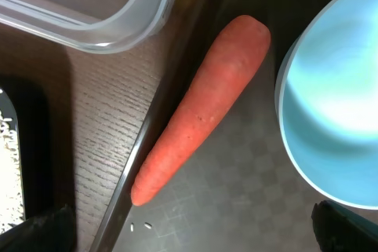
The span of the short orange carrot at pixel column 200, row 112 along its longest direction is 135 millimetres.
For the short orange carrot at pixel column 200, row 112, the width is 25 millimetres.
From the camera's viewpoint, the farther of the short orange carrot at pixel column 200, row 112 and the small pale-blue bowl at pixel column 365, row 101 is the small pale-blue bowl.
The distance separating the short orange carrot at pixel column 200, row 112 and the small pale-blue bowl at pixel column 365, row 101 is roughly 114 millimetres.
